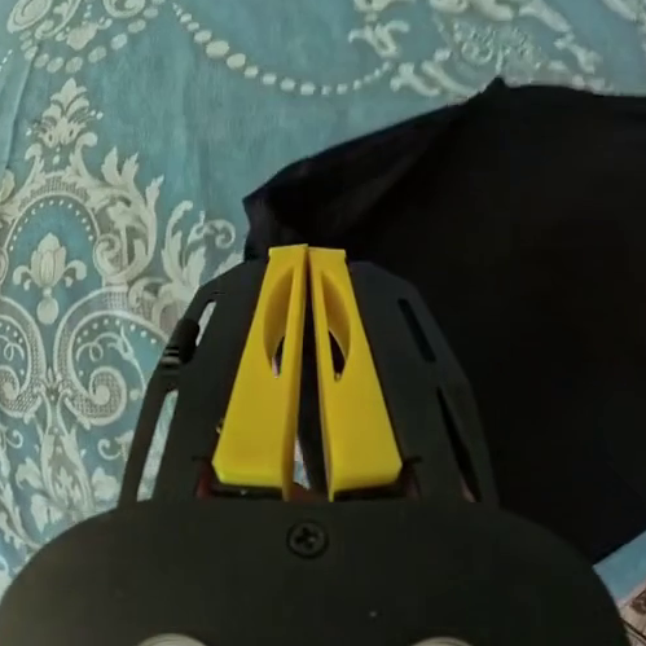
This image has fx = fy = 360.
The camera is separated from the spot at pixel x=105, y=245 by 203 mm.
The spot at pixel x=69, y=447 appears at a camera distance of 189 mm.
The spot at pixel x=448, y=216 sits 211 mm from the camera.
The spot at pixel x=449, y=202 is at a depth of 209 mm.
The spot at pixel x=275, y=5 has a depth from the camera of 227 mm.
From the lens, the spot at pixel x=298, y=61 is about 223 mm away.
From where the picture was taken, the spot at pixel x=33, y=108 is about 207 mm away.
